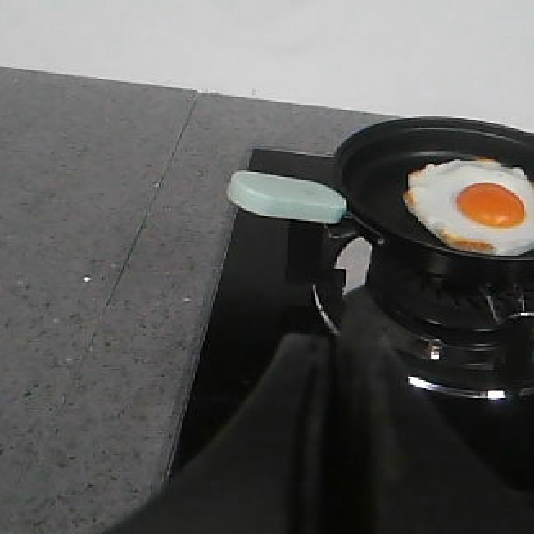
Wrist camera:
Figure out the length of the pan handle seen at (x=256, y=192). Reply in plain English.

Along its longest axis, the pan handle seen at (x=256, y=192) measures 0.062 m.

